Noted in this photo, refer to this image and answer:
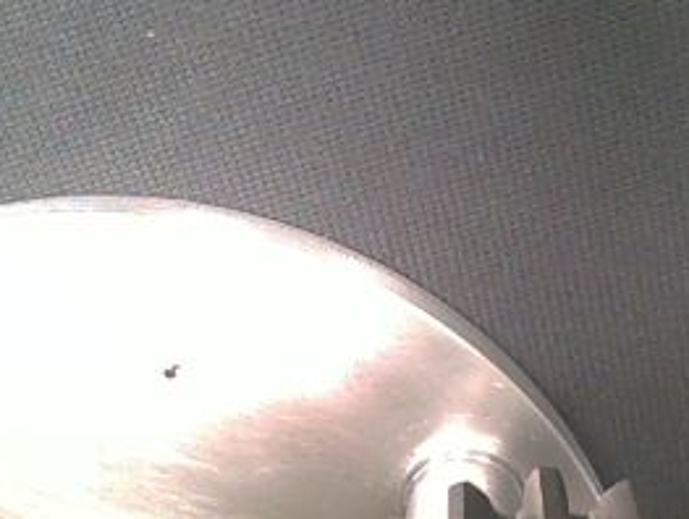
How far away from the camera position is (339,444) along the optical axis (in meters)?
0.127

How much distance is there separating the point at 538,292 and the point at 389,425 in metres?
0.025

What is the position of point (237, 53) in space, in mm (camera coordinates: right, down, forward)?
(-12, -23, 120)

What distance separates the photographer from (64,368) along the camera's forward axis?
0.128 meters

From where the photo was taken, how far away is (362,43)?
0.389 ft

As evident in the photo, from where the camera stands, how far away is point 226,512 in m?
0.132

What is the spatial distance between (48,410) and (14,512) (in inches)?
0.67

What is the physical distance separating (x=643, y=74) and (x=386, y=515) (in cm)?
6.3

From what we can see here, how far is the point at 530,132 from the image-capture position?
0.392 feet

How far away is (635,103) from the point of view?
11.7cm

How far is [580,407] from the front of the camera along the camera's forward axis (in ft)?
0.424

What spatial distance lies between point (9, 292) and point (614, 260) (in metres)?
0.073

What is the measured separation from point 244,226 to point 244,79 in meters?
0.017

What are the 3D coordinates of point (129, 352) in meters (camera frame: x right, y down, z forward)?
(-0.026, 0.012, 0.127)

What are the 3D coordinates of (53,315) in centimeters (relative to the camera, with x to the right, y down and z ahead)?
(-3.5, 0.7, 12.7)

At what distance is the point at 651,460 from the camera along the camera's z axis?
0.428 feet

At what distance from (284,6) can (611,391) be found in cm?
6.1

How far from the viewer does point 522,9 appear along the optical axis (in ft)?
0.378
